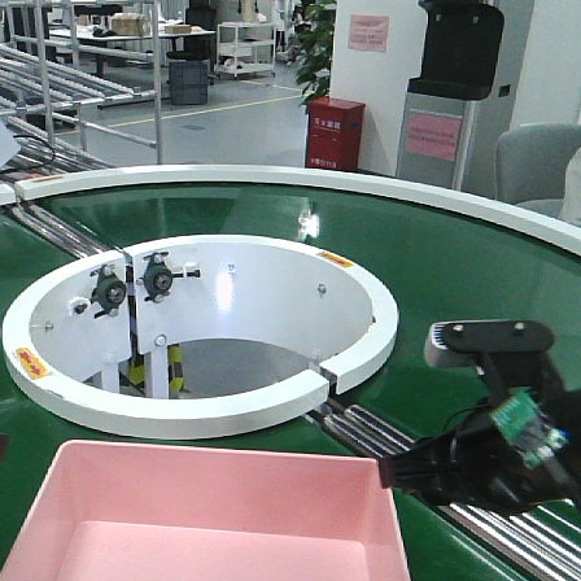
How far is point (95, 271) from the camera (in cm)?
118.8
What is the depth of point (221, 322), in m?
1.376
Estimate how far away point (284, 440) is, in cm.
80.9
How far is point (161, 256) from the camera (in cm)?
127.3
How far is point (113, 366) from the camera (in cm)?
129.5
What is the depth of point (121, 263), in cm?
123.6
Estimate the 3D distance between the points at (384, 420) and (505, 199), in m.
1.536
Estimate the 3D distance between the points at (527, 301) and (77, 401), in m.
0.836
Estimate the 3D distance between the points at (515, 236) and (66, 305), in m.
1.002
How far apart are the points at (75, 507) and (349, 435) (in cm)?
35.6
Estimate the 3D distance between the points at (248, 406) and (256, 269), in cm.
55.2
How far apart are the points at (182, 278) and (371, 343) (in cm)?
49.1
